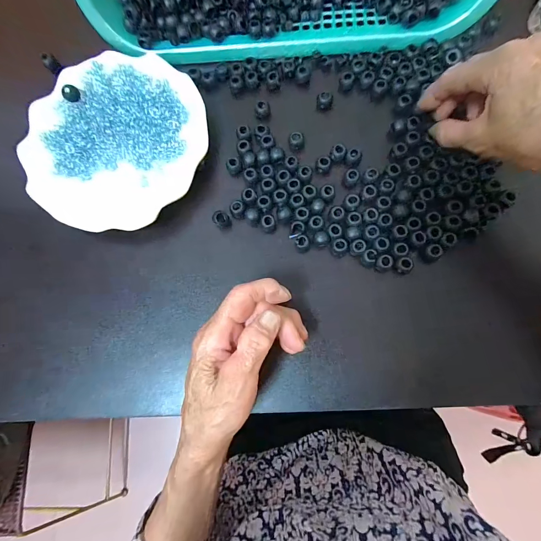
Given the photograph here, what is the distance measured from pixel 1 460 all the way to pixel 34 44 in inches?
29.92

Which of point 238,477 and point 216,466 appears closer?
point 216,466

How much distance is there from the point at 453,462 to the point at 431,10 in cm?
56.2

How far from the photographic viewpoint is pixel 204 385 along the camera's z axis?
0.21 meters

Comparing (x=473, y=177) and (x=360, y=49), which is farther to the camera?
(x=360, y=49)

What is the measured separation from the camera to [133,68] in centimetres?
31.5

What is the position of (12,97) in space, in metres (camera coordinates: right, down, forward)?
(-0.397, -0.266, 0.471)

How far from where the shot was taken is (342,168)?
1.006ft

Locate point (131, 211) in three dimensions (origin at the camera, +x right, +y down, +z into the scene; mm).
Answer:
(-133, -57, 292)

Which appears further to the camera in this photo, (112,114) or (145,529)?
(112,114)

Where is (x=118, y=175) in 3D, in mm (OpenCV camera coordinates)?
(-156, -97, 314)

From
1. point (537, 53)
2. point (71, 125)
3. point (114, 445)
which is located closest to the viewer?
point (537, 53)

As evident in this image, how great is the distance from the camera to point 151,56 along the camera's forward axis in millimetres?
314

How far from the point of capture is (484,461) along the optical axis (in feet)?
1.98

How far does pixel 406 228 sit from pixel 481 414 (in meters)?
0.60

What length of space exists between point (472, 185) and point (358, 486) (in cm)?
31.7

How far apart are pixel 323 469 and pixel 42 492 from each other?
3.334 feet

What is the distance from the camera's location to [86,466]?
1.06m

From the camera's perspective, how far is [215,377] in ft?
0.70

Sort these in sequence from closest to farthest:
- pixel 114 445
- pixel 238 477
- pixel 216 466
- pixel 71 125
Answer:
1. pixel 216 466
2. pixel 71 125
3. pixel 238 477
4. pixel 114 445

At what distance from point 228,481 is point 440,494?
23.6 centimetres

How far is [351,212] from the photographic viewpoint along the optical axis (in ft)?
0.91

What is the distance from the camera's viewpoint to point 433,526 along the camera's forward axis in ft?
0.83
